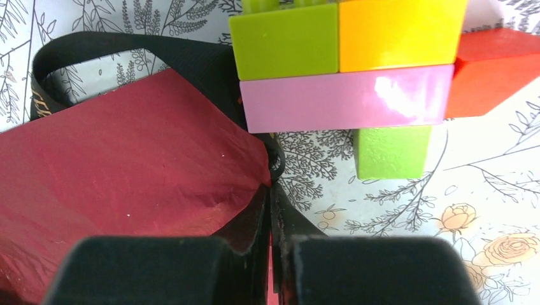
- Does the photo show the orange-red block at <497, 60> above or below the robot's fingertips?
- The orange-red block at <497, 60> appears above the robot's fingertips in the photo.
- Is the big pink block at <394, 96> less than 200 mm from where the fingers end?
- Yes.
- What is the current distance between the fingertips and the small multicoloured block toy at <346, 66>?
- 0.084 m in a straight line.
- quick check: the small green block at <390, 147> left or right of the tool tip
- Should be right.
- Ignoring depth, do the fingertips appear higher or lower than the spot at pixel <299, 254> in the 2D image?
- In the 2D image, the fingertips appear higher than the spot at pixel <299, 254>.
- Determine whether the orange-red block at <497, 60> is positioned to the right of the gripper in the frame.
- Yes.
